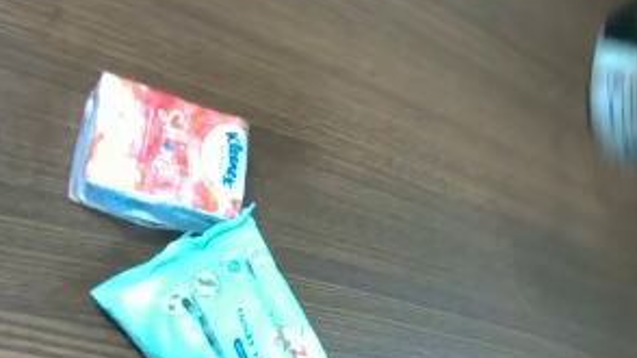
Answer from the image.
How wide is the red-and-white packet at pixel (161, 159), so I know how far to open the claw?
Approx. 72 mm.
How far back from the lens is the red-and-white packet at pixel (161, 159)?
Approx. 304 mm.
